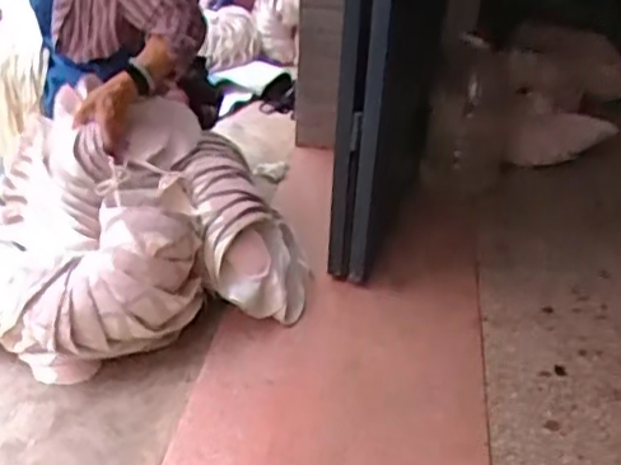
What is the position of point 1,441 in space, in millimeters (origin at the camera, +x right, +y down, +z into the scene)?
(-516, 350, 1251)

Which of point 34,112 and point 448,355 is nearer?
point 448,355

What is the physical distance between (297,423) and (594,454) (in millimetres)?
503

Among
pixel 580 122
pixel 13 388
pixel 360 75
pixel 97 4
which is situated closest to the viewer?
pixel 360 75

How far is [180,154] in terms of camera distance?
61.58 inches

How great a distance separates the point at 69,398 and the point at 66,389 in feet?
0.089

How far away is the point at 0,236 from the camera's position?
58.22 inches

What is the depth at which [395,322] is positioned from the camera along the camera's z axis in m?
1.523

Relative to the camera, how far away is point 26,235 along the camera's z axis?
1443 millimetres

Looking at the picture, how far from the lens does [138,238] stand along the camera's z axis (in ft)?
4.313

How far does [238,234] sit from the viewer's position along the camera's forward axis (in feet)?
4.801

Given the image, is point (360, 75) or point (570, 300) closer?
point (360, 75)

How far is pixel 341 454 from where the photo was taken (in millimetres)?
1240

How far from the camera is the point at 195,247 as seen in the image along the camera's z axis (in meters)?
1.381

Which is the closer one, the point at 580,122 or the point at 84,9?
the point at 84,9

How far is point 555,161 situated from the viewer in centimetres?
229.7

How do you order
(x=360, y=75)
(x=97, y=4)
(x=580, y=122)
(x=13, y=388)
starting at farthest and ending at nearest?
(x=580, y=122), (x=97, y=4), (x=13, y=388), (x=360, y=75)

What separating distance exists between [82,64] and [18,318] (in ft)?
1.967

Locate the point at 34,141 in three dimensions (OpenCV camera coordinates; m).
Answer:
(-0.535, -0.177, 1.451)

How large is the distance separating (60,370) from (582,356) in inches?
39.17

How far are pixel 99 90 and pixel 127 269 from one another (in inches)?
14.33

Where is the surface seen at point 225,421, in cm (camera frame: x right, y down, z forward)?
(-14.4, 32.2, 126.5)

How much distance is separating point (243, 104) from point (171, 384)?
1521mm
